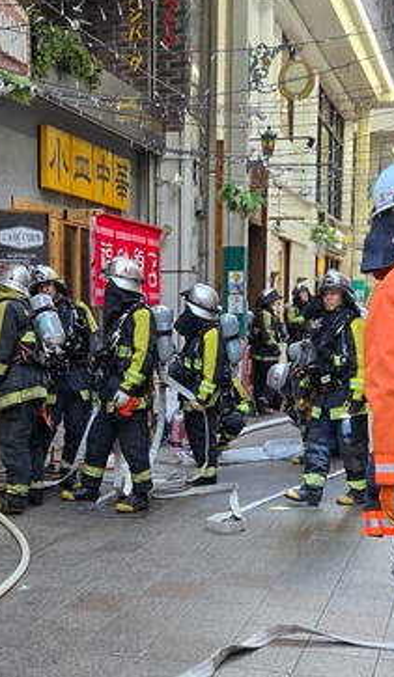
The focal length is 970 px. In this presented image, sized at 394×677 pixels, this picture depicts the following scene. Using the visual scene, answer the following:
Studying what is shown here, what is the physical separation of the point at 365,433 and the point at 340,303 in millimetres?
1136

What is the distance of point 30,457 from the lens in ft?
26.4

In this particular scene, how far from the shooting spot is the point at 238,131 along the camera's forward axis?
56.2ft

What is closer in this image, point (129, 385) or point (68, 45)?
point (129, 385)

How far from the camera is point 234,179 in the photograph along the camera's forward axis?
16972 mm

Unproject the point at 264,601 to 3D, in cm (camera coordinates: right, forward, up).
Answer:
(39, 547, -151)

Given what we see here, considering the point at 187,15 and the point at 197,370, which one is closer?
the point at 197,370

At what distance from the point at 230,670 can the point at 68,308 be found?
5008 mm

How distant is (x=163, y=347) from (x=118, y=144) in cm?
541

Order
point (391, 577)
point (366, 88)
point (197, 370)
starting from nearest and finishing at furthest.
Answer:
point (391, 577) < point (197, 370) < point (366, 88)

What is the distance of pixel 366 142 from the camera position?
33731 mm

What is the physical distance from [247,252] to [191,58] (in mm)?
4342

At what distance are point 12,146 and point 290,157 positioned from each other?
12.5 metres

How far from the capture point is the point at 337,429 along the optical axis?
27.4 ft

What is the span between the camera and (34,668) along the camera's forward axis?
4289 millimetres

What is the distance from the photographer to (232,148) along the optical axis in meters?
17.1

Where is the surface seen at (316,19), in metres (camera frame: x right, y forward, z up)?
(2.79, 23.87, 7.51)

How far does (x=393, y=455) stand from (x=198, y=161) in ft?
43.7

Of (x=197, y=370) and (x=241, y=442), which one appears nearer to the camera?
(x=197, y=370)

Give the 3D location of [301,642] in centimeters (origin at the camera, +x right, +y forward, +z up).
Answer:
(52, 470, -150)

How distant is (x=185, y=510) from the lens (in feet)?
27.0

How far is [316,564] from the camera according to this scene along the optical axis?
20.9ft

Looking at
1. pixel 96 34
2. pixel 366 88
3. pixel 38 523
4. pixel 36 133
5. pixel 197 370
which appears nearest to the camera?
pixel 38 523
